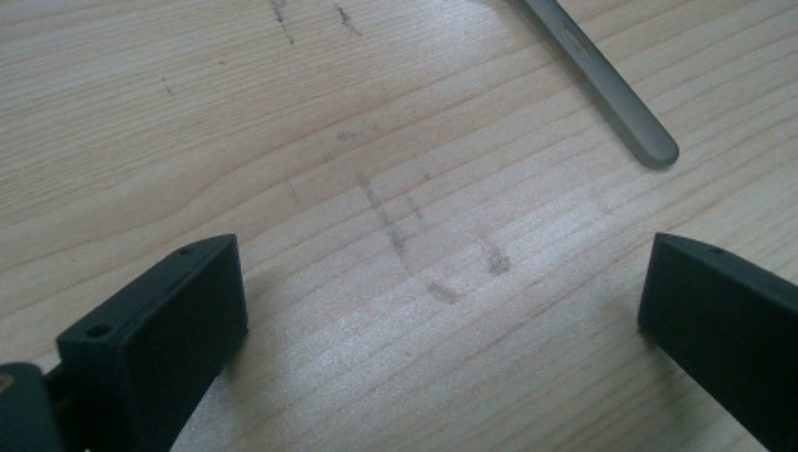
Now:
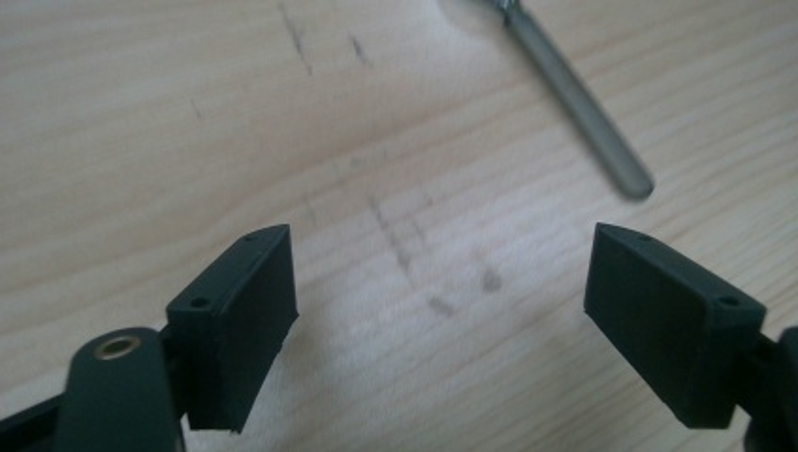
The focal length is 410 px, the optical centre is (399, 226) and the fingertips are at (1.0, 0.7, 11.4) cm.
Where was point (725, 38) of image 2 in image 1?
out of view
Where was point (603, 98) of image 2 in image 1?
[616, 61]
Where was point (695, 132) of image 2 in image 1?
[720, 94]
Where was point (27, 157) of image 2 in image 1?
out of view
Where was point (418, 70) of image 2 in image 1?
[411, 38]
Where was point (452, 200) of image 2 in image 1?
[451, 174]
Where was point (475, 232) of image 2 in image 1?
[478, 208]
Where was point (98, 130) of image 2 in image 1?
[59, 111]
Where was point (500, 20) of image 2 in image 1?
out of view
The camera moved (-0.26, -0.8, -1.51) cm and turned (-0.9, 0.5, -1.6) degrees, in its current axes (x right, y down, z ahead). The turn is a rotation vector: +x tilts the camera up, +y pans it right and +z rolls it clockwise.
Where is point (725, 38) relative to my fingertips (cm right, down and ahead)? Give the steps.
Same point in image 1: out of view, so can't triangulate
Depth by eye ≈ 16.5 cm
Right of the camera ≈ 13.3 cm
Down from the camera ≈ -7.6 cm
From the fingertips = (right, down, depth) − fingertips = (13.3, -7.6, 16.5) − (1.0, 0.7, 11.4) = (12.3, -8.3, 5.1) cm
Between the fingers? no
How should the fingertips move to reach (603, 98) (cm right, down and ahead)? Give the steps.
Same point in image 1: (616, 61)
Lens distortion: small
Corrected for the turn = (616, 61) rotated by (0.9, -0.5, 1.6) degrees = (617, 60)
Disparity in y = 60 − 98 = -38 px
Pixels from centre = 60 − 226 = -166 px
Depth = (focal length × move down − pixels from centre × move ahead) ÷ disparity = (410 × (-0.8) − (-166) × (-1.51)) ÷ (-38) = (-328 − 250.66) ÷ (-38) = -578.66 ÷ (-38) = 15.2 cm
Right of the camera = (x − centre x) × depth ÷ focal length = (603 − 399) × 15.2 ÷ 410 = 7.6 cm
Down from the camera = (y − centre y) × depth ÷ focal length = (98 − 226) × 15.2 ÷ 410 = -4.7 cm
From the fingertips = (right, down, depth) − fingertips = (7.6, -4.7, 15.2) − (1.0, 0.7, 11.4) = (6.6, -5.4, 3.8) cm
Between the fingers? no
